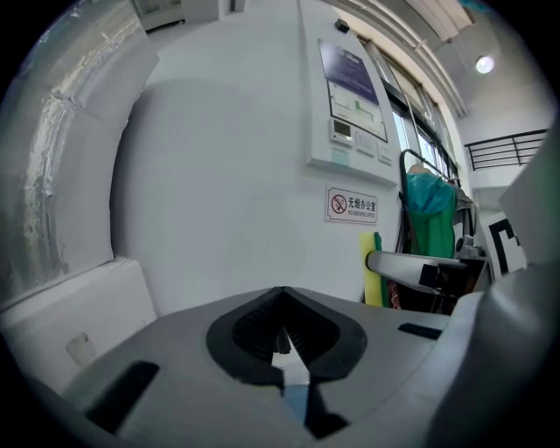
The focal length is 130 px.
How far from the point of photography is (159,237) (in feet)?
0.979

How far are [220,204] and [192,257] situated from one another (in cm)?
16.9

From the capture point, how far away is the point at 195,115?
0.992 ft

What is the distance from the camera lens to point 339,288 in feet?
1.455

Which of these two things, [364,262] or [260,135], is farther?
[260,135]

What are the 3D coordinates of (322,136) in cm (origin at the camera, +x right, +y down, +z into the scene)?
(13.3, -26.9, 35.4)

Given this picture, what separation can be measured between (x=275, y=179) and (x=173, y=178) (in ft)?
0.963

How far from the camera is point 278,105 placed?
0.359 metres

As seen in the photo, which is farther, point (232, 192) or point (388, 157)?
point (388, 157)

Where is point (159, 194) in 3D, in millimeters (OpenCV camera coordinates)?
(-339, -82, 295)

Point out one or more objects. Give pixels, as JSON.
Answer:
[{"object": "round ceiling lamp", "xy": [483, 63]}, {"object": "windows", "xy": [419, 131]}]

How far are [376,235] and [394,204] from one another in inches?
20.27

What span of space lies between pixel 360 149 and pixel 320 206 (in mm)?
253

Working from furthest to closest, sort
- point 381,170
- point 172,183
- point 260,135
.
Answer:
point 381,170 > point 260,135 > point 172,183

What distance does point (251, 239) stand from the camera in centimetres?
36.5

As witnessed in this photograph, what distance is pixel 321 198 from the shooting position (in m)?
0.411

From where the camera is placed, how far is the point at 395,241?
0.478 m

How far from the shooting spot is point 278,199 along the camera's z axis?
0.380 m
